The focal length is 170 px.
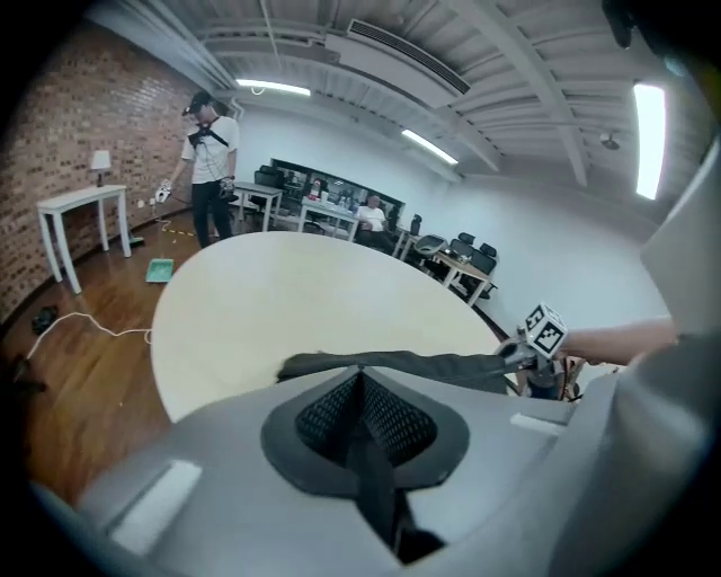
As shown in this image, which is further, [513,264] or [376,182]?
[376,182]

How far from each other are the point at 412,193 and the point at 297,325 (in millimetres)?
4875

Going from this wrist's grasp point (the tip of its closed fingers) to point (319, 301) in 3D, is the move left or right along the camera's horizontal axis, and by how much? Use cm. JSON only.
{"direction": "left", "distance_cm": 10.3}

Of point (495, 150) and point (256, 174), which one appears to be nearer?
point (495, 150)

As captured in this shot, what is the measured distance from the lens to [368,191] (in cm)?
398.7

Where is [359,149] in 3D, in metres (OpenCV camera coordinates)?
(-0.004, -3.185, 3.343)

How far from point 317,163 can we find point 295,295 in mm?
4240

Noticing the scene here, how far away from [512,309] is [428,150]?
3611mm

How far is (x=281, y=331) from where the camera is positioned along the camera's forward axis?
0.277 meters

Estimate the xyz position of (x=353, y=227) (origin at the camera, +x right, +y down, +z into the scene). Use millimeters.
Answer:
(-97, -819, 2298)

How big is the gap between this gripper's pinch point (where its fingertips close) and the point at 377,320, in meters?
0.298

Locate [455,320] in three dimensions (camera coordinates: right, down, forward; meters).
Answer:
(0.331, 0.122, 0.538)

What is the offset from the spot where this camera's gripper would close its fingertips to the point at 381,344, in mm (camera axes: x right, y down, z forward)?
(36, 67, 227)

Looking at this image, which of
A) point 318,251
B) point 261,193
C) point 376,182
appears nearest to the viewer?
point 318,251

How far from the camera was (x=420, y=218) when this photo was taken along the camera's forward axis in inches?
134.74

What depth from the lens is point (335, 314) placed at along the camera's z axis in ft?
1.206

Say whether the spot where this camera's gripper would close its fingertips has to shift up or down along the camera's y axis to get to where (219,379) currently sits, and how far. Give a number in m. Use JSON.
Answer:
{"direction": "down", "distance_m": 0.070}

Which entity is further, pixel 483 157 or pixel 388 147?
pixel 388 147

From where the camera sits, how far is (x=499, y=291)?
2.535 metres

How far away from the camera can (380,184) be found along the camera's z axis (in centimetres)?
391.0

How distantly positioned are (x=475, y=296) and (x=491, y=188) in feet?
8.109

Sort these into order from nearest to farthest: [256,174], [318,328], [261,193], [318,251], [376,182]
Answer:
[318,328] < [318,251] < [261,193] < [256,174] < [376,182]

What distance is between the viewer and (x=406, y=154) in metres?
3.542

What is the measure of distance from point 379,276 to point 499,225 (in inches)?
134.06

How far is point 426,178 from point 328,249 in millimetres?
4650

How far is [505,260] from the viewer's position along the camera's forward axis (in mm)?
2481

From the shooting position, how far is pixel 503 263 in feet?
8.271
